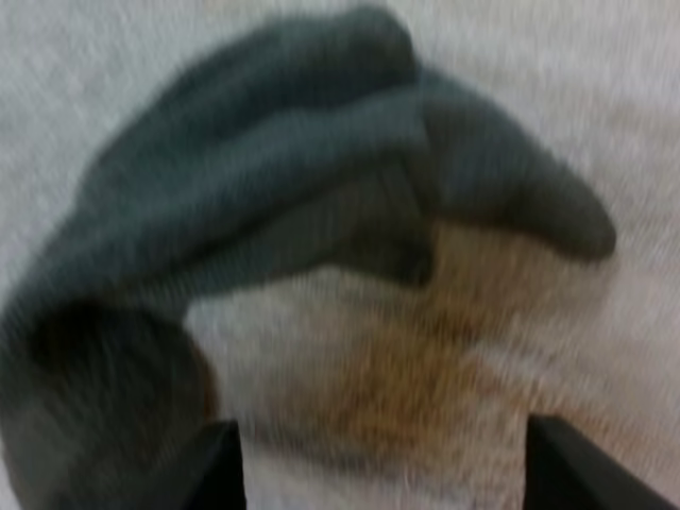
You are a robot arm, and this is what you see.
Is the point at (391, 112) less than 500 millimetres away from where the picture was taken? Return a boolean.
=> true
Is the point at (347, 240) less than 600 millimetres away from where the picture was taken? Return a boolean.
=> true
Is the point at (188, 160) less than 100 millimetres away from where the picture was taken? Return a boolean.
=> false
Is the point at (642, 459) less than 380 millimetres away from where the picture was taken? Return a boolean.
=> true
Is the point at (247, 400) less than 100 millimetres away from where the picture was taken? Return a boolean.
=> false
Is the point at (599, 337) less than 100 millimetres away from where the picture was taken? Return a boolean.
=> false
